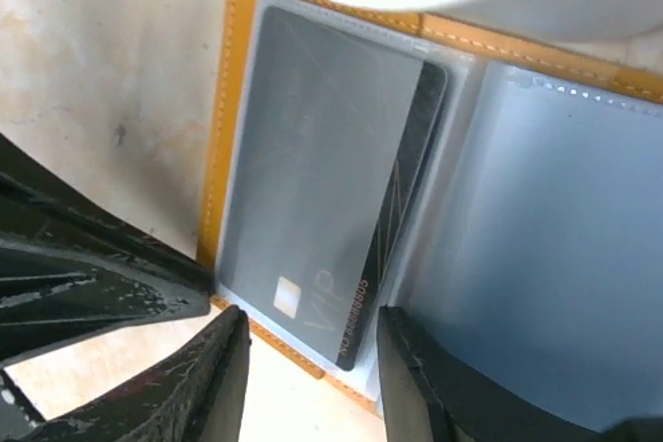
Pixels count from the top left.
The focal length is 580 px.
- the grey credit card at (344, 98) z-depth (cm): 14.4
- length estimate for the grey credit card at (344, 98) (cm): 8.3
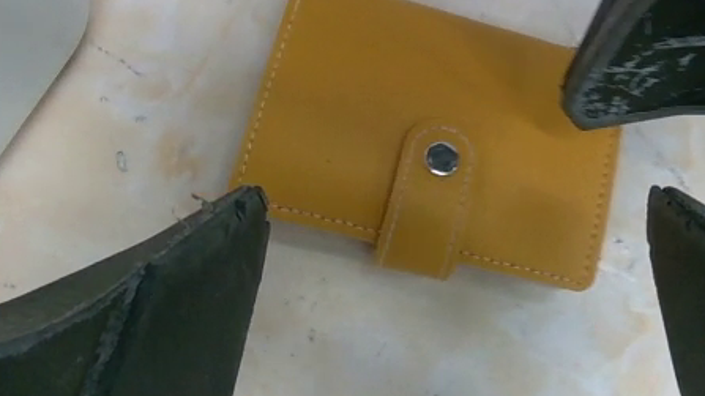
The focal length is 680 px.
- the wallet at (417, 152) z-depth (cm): 18.5
